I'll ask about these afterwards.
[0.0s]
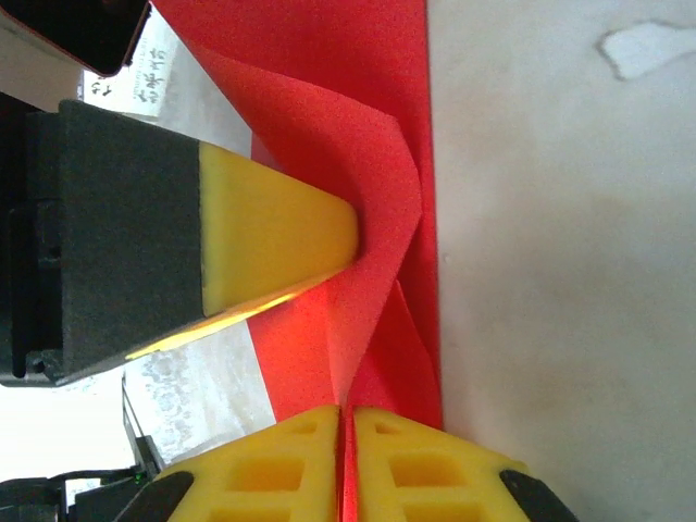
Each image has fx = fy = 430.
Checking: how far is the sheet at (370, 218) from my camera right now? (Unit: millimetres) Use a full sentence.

In this image, the depth of the sheet at (370, 218) is roughly 100 mm.

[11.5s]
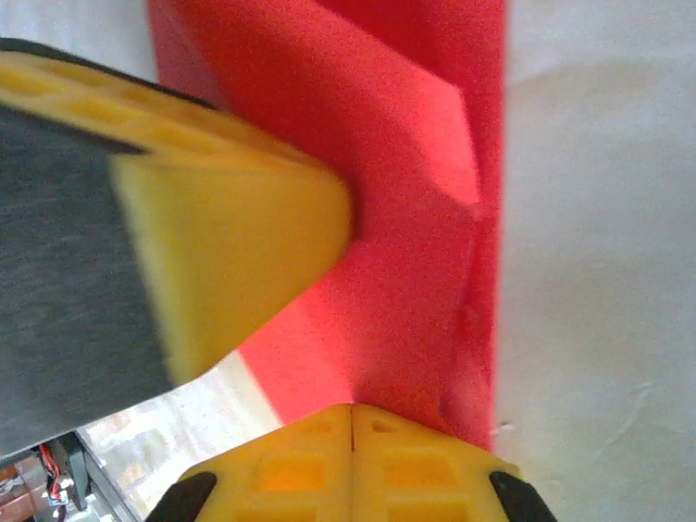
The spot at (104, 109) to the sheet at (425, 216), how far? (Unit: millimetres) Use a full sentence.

A straight line from the spot at (104, 109) to the sheet at (425, 216) would be 55 mm long.

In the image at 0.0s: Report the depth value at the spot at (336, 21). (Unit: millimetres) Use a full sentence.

The distance from the camera to the spot at (336, 21) is 104 mm.

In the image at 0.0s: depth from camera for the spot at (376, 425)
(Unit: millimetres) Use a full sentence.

The estimated depth of the spot at (376, 425) from the camera is 79 mm.

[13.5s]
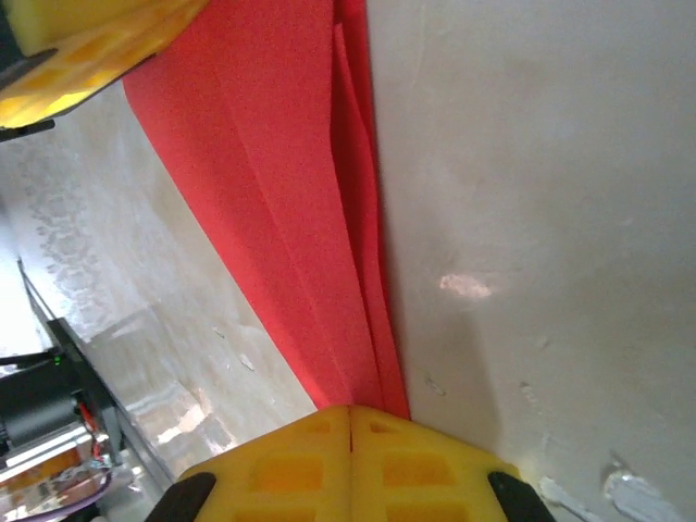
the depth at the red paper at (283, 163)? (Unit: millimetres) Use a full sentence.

In this image, the depth of the red paper at (283, 163) is roughly 83 mm.

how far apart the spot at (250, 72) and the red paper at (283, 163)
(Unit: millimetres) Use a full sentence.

The estimated distance from the red paper at (283, 163) to the spot at (250, 72) is 18 mm.

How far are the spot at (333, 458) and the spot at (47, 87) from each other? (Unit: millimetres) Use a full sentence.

The distance of the spot at (333, 458) from the spot at (47, 87) is about 84 mm.

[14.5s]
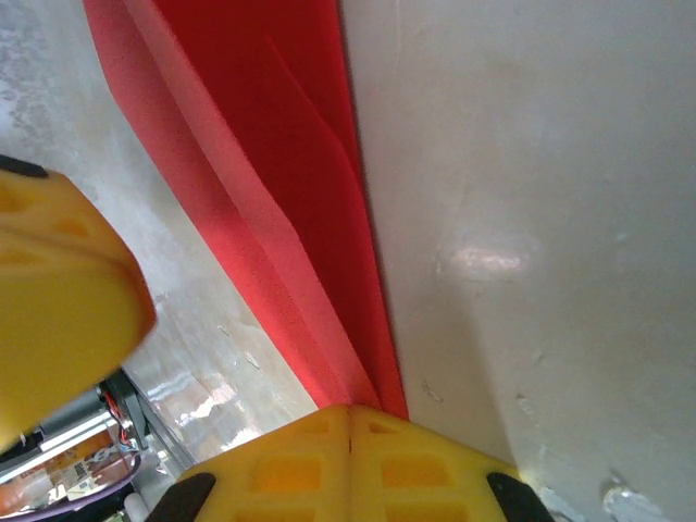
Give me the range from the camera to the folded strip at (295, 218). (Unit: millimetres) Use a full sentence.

The scene depth at the folded strip at (295, 218) is 77 mm.

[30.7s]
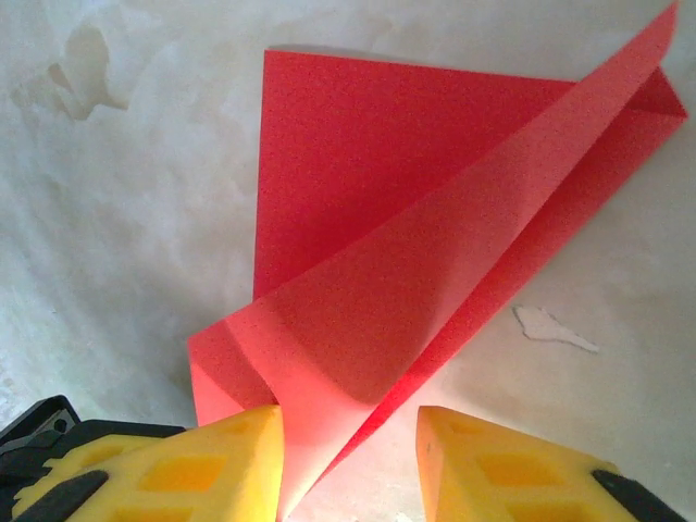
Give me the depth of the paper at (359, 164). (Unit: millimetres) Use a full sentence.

From the lens, the paper at (359, 164) is about 95 mm away.

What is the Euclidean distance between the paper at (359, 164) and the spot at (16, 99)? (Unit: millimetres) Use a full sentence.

Going straight from the paper at (359, 164) to the spot at (16, 99) covers 163 mm.

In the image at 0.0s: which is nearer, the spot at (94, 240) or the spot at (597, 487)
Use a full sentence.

Comparing the spot at (94, 240) and the spot at (597, 487), the smaller distance from the camera belongs to the spot at (597, 487).

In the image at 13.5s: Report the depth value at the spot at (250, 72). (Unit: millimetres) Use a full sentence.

The spot at (250, 72) sits 82 mm from the camera.

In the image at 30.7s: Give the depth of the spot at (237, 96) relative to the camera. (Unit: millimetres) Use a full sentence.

The spot at (237, 96) sits 110 mm from the camera.

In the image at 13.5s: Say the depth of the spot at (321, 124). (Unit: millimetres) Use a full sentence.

The camera sees the spot at (321, 124) at a depth of 73 mm.

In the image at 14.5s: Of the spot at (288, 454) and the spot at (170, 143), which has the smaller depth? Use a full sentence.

Comparing the spot at (288, 454) and the spot at (170, 143), the smaller distance from the camera belongs to the spot at (288, 454).

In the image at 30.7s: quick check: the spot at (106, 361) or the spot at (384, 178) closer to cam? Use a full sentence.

Between the spot at (106, 361) and the spot at (384, 178), the one that comes first in depth is the spot at (384, 178).

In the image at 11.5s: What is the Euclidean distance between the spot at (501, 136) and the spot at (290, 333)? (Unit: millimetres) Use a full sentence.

distance from the spot at (501, 136) to the spot at (290, 333) is roughly 68 mm

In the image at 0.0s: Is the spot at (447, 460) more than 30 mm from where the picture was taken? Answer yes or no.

yes

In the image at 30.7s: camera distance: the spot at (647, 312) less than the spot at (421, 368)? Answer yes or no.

yes

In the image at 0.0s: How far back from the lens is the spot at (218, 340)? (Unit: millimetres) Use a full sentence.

The spot at (218, 340) is at a depth of 218 mm.

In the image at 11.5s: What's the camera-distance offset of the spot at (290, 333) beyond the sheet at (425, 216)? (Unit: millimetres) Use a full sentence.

With the sheet at (425, 216) set to zero depth, the spot at (290, 333) sits at 33 mm.

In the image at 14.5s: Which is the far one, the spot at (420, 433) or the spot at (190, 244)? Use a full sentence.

Of the two, the spot at (420, 433) and the spot at (190, 244), the farther is the spot at (190, 244).

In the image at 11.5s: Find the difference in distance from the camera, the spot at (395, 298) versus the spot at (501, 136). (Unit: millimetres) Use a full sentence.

The distance from the camera to the spot at (395, 298) exceeds that to the spot at (501, 136) by 20 mm.

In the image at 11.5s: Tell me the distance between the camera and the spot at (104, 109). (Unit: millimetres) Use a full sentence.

The photo places the spot at (104, 109) at a depth of 67 mm.

